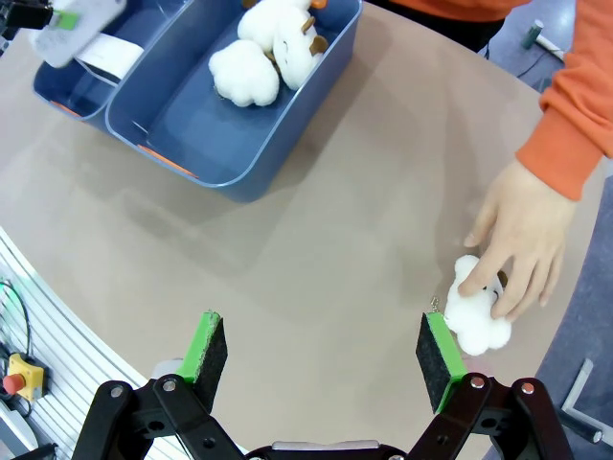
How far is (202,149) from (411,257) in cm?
27.3

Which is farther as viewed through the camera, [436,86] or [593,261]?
[593,261]

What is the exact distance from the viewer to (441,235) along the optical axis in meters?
0.372

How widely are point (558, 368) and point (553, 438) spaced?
146.0 cm

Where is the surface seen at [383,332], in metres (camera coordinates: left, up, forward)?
(-0.083, -0.104, 0.362)

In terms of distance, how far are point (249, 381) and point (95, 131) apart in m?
0.409

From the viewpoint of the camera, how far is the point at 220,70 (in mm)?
362

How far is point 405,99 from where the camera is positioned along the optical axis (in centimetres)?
39.9

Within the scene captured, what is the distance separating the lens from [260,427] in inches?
14.05

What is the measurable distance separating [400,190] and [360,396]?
0.773 ft

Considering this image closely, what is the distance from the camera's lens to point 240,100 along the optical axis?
0.367 m

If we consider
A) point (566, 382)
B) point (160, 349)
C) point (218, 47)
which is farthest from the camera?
point (566, 382)

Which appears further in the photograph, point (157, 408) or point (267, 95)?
point (267, 95)

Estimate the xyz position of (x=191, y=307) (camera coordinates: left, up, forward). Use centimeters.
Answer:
(13.5, -8.2, 38.3)

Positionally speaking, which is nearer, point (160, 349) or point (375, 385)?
point (375, 385)

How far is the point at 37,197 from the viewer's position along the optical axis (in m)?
0.427

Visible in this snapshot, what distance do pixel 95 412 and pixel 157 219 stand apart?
354 mm

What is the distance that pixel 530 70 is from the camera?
50.24 inches

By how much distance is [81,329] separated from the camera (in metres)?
0.543

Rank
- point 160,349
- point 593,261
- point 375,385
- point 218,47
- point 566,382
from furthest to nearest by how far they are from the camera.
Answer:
1. point 593,261
2. point 566,382
3. point 218,47
4. point 160,349
5. point 375,385

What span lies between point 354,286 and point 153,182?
0.278 metres

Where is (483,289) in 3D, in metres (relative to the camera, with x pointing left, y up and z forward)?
(-0.179, -0.054, 0.320)

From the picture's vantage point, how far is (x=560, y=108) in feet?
0.736
